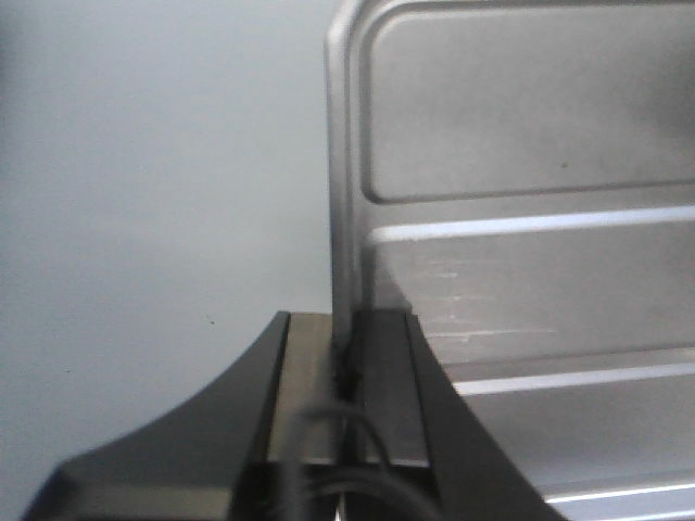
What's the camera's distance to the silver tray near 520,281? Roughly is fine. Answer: I'd say 121 mm.
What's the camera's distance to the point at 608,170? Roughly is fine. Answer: I'd say 117 mm.
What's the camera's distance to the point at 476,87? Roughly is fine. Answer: I'd say 108 mm.
